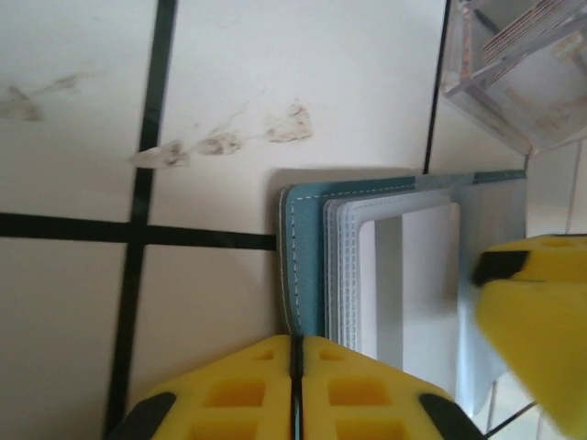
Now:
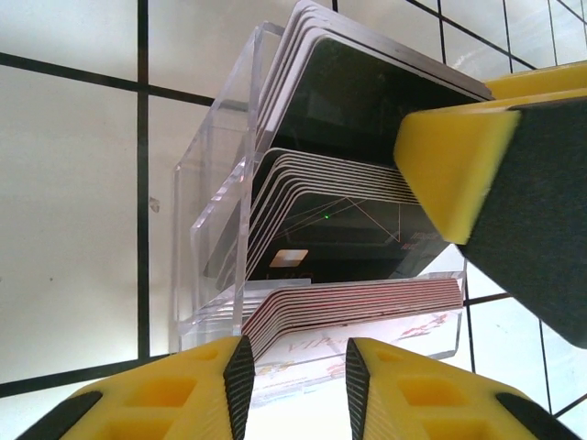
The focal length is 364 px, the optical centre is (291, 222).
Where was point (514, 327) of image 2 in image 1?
out of view
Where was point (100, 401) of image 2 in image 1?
on the gripper
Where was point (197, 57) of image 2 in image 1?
out of view
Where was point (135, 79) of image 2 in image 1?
out of view
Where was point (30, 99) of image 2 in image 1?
out of view
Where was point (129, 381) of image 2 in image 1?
on the gripper
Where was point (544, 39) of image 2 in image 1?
out of view
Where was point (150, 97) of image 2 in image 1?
out of view
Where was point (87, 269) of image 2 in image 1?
out of view
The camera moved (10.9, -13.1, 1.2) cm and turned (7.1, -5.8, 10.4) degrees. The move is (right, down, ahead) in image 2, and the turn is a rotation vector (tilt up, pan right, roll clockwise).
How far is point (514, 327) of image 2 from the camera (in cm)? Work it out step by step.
Same point in image 1: out of view, so can't triangulate
Depth ~ 26.5 cm
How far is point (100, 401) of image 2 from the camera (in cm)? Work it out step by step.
Same point in image 1: it moves with the camera, so can't triangulate
Depth ~ 6.1 cm
